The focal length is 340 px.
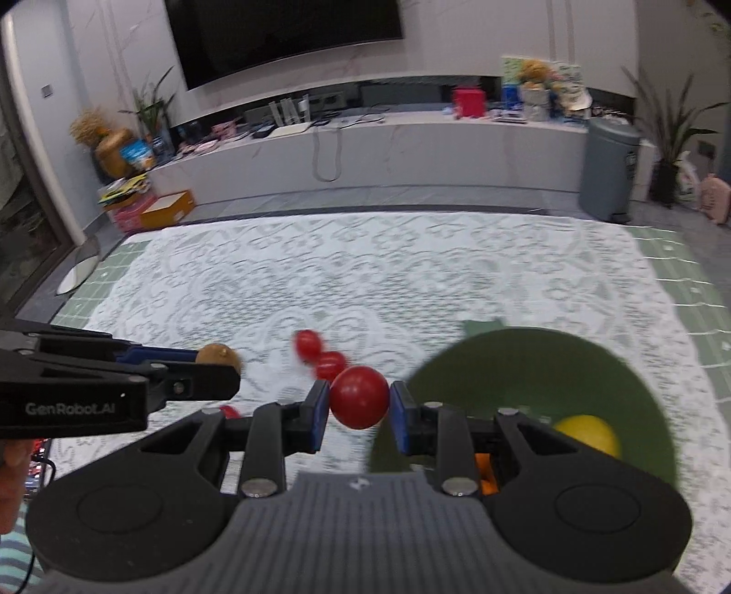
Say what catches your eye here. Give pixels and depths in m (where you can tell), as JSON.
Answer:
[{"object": "dark green bowl", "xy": [571, 361], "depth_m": 0.212}, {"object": "white lace cloth", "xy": [366, 274]}, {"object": "grey bin", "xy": [610, 169], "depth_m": 0.998}, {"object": "long low white counter", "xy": [366, 146], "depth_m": 1.439}, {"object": "red tomato", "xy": [360, 396], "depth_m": 0.131}, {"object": "yellow fruit", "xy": [587, 434]}]

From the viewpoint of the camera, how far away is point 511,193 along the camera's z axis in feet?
4.513

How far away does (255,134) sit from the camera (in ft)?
5.176

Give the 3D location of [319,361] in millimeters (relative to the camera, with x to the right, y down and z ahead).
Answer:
(-37, 49, 307)

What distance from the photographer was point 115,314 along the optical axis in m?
0.464

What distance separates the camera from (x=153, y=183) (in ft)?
5.873

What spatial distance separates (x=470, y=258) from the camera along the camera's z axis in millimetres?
418

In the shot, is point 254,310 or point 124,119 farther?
point 124,119

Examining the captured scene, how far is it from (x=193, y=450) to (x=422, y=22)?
1.761 meters

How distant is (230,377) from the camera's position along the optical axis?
15.8cm

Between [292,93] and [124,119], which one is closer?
[292,93]

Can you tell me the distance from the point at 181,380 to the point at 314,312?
0.850 feet

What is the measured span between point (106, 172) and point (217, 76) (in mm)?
1128

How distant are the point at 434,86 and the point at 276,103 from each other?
2.698 feet

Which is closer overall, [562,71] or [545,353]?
[545,353]

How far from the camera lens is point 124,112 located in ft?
5.342

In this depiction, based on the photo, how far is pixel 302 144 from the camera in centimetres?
148.3

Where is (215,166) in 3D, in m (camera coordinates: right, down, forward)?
(-0.796, -0.776, 1.649)
